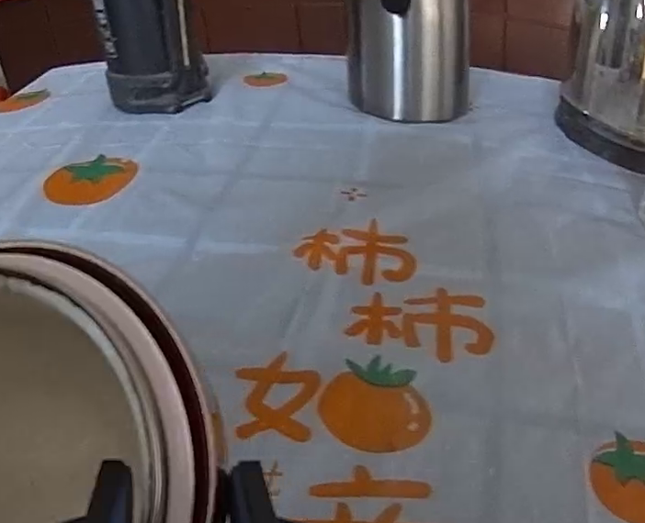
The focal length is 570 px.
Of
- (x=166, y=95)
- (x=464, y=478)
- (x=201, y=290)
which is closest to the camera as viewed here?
(x=464, y=478)

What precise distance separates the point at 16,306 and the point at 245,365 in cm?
18.2

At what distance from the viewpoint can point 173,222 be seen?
0.412 meters

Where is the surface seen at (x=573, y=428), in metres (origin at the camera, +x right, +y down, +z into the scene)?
(0.136, 0.080, 0.266)

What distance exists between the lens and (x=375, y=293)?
34.7cm

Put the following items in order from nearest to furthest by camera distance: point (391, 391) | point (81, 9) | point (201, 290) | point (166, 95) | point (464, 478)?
point (464, 478) → point (391, 391) → point (201, 290) → point (166, 95) → point (81, 9)

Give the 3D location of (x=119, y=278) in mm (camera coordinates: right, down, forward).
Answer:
(-48, 4, 127)

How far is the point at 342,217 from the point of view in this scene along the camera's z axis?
0.413m

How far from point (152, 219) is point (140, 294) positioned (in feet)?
1.002

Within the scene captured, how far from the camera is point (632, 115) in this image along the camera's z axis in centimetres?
48.9

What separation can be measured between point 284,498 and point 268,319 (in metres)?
0.119

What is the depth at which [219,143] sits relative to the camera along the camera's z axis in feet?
1.705

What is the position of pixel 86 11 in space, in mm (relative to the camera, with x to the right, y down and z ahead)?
(-994, -1188, 2245)

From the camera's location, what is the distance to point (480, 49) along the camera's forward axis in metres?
2.092

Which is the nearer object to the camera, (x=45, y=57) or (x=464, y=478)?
(x=464, y=478)

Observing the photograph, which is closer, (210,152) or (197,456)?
(197,456)

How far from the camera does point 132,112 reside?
597mm

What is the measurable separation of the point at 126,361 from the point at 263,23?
230.4cm

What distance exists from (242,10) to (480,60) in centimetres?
97.4

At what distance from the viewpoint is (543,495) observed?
23.6 centimetres

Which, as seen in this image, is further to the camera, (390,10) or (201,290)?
(390,10)

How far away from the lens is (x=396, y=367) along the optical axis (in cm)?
29.6

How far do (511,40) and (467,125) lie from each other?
1.778 metres
